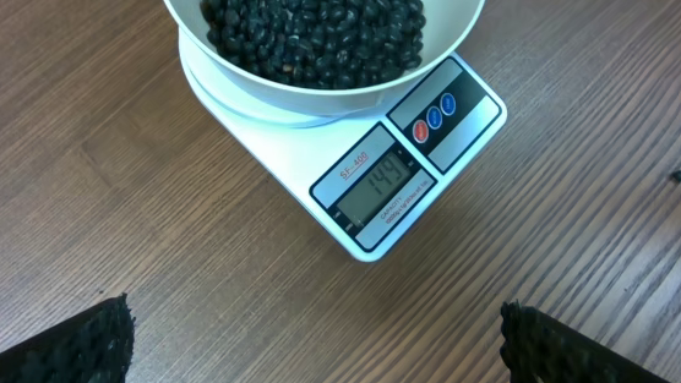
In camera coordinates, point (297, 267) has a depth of 10.2 inches.
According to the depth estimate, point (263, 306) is 9.9 inches from the camera.
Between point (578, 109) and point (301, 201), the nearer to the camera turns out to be point (301, 201).
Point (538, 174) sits 11.5 inches from the camera.
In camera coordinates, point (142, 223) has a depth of 10.0 inches.
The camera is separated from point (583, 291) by 10.9 inches.
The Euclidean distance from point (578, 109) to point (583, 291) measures 5.3 inches.
